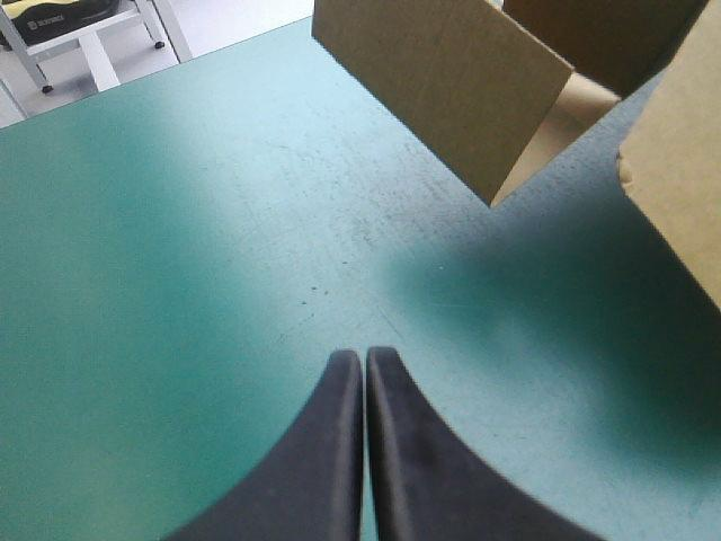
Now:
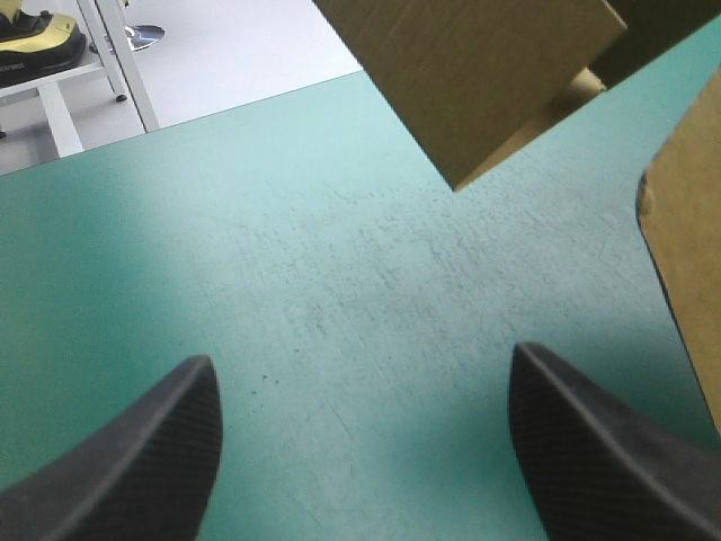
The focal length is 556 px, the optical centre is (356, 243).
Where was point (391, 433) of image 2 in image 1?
[444, 337]
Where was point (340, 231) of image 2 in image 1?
[385, 146]
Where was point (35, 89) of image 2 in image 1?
[76, 40]
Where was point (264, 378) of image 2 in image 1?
[313, 289]
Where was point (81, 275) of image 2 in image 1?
[130, 200]
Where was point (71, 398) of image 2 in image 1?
[129, 312]
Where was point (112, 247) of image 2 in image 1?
[157, 172]
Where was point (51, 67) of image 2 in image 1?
[89, 17]
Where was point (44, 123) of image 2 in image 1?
[88, 74]
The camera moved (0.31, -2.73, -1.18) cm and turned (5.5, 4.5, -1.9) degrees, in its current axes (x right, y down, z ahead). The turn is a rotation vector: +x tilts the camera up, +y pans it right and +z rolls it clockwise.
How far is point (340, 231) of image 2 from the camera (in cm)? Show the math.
In image 1: (385, 146)
Lens distortion: small
Corrected for the turn = (385, 146) rotated by (-5.5, -4.5, 1.9) degrees = (343, 201)
Shift in y = 201 - 231 = -30 px
Pixels from centre = 201 - 243 = -42 px
Depth = (focal length · move down - pixels from centre · move ahead) / shift = (556 · (-2.73) - (-42) · (-1.18)) / (-30) = (-1517.88 - 49.56) / (-30) = -1567.44 / (-30) = 52.2 cm
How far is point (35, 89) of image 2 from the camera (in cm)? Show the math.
In image 1: (76, 40)
Lens distortion: small
Corrected for the turn = (76, 40) rotated by (-5.5, -4.5, 1.9) degrees = (35, 81)
Shift in y = 81 - 89 = -8 px, too small to triangulate
Depth ≈ 264.4 cm
